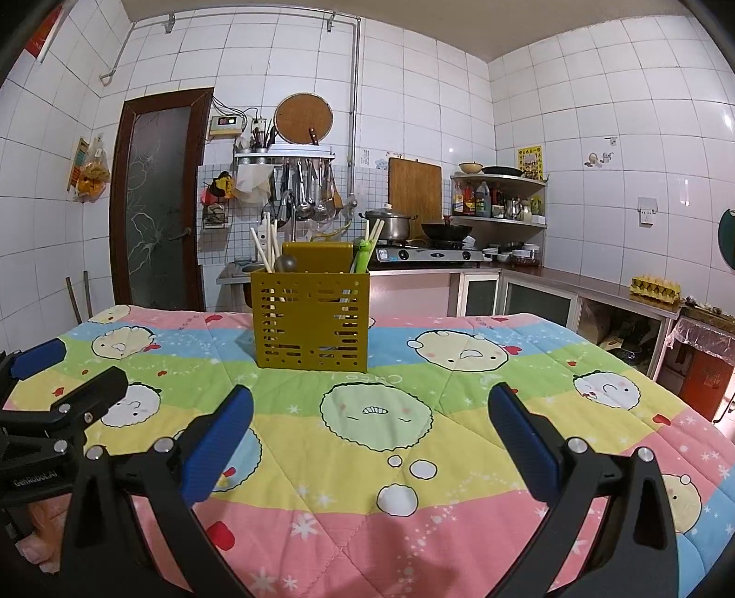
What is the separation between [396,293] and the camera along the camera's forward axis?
4.631ft

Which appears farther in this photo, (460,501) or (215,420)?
(460,501)

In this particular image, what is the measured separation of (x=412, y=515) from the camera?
0.150m

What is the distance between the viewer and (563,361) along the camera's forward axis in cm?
33.9

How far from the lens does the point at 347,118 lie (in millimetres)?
1605

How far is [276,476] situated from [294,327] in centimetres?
20.2

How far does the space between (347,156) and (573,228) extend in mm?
1618

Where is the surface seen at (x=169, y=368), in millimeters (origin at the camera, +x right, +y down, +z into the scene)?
(-275, 96, 321)

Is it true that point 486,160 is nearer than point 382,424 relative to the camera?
No

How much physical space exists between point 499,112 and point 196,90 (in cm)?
240.8

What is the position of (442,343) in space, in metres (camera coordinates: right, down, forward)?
(0.118, 0.069, 0.438)

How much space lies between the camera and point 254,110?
1.363m

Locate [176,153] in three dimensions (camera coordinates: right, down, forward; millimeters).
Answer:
(-1146, -873, 1269)

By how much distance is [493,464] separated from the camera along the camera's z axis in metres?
0.189

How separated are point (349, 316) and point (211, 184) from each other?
4.408ft

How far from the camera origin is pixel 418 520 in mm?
146

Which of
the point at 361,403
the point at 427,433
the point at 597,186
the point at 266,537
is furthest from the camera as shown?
the point at 597,186

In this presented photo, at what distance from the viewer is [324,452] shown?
0.703ft

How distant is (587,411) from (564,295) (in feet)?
4.042

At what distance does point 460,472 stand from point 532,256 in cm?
196.4

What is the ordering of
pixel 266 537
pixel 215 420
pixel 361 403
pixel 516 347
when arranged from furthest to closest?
pixel 516 347 > pixel 361 403 > pixel 266 537 > pixel 215 420

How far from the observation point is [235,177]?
134.1 centimetres

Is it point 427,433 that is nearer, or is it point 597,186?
point 427,433
